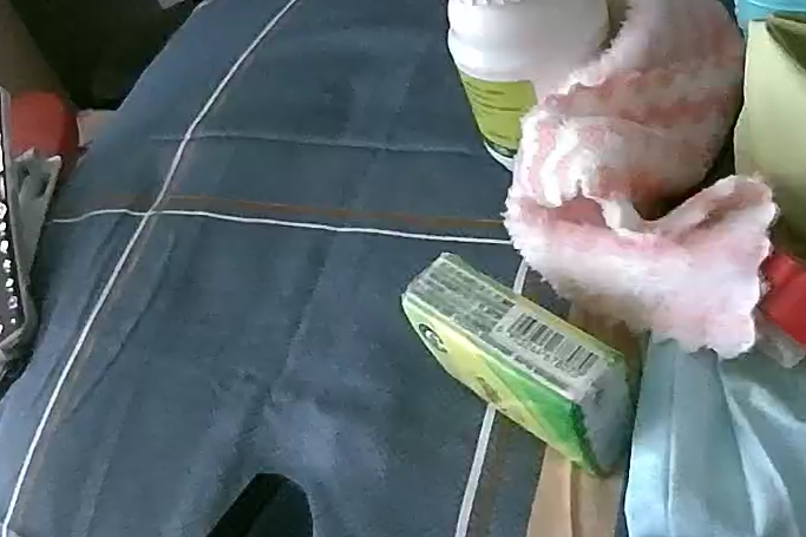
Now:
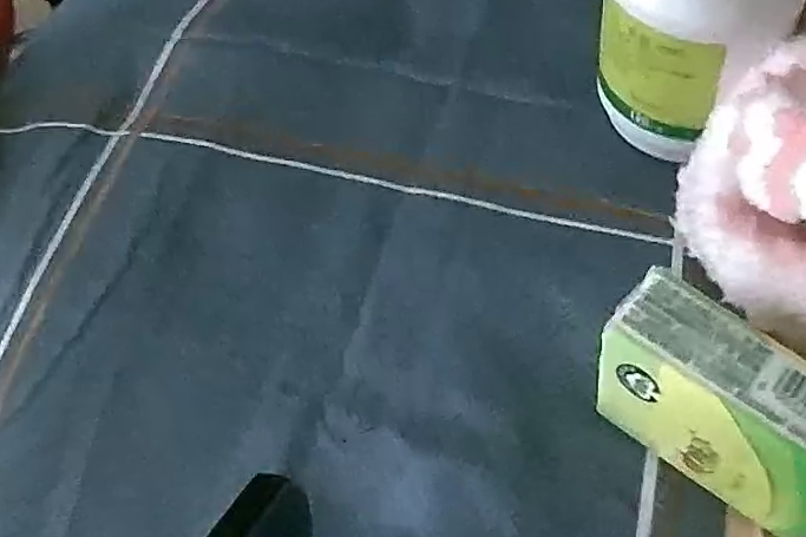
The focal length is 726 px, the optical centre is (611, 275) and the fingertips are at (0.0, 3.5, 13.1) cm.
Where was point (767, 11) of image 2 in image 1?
[563, 44]
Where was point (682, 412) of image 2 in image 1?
[460, 357]
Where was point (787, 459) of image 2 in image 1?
[522, 385]
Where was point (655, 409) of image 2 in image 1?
[449, 358]
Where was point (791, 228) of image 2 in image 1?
[559, 212]
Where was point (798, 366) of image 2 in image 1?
[533, 313]
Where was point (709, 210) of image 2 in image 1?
[516, 209]
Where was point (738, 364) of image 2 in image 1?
[486, 314]
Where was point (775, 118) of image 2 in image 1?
[536, 128]
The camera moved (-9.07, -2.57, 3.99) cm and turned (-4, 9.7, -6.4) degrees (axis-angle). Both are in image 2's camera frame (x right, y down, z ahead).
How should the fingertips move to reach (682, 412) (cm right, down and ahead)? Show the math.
In image 1: (460, 357)
Lens distortion: small
With the camera's turn undone = (460, 357) rotated by (4, -9.7, 6.4) degrees = (321, 284)
Disparity in x = 321 - 682 = -361 px
Pixels from centre = 321 - 611 = -290 px
Depth = (focal length * move right - pixels from centre * move ahead) / disparity = (726 * (-9.07) - (-290) * 3.99) / (-361) = (-6584.82 - (-1157.1)) / (-361) = -5427.72 / (-361) = 15.0 cm
Right of the camera = (x - centre x) * depth / focal length = (682 - 611) * 15.0 / 726 = 1.5 cm
Down from the camera = (y - centre y) * depth / focal length = (412 - 275) * 15.0 / 726 = 2.8 cm
From the fingertips = (right, down, depth) - fingertips = (1.5, 2.8, 15.0) - (0.0, 3.5, 13.1) = (1.5, -0.7, 1.9) cm
Between the fingers? no
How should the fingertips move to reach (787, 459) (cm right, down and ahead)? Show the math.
In image 1: (522, 385)
Lens distortion: small
With the camera's turn undone = (522, 385) rotated by (4, -9.7, 6.4) degrees = (385, 319)
Disparity in x = 385 - 787 = -402 px
Pixels from centre = 385 - 611 = -226 px
Depth = (focal length * move right - pixels from centre * move ahead) / disparity = (726 * (-9.07) - (-226) * 3.99) / (-402) = (-6584.82 - (-901.74)) / (-402) = -5683.08 / (-402) = 14.1 cm
Right of the camera ≈ 3.6 cm
Down from the camera ≈ 3.7 cm
From the fingertips = (right, down, depth) - fingertips = (3.6, 3.7, 14.1) - (0.0, 3.5, 13.1) = (3.6, 0.2, 1.0) cm
Between the fingers? maybe
